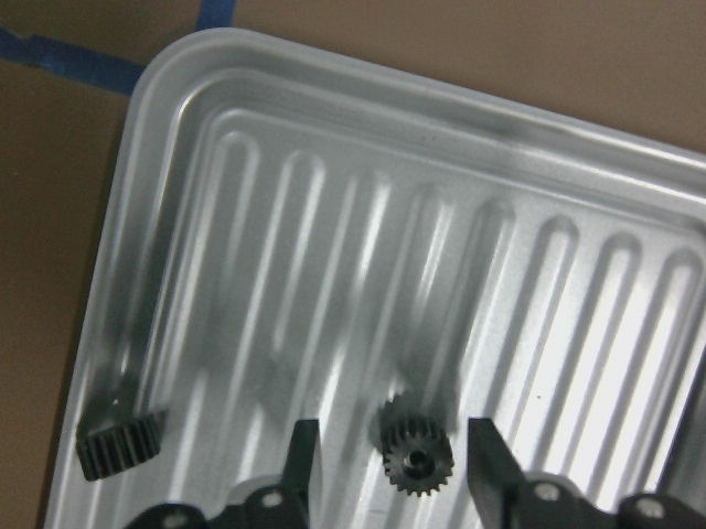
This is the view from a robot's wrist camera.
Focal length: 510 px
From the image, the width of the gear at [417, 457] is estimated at 0.8 in.
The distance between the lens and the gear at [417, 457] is 6.3 in.
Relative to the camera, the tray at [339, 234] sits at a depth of 6.3 in.
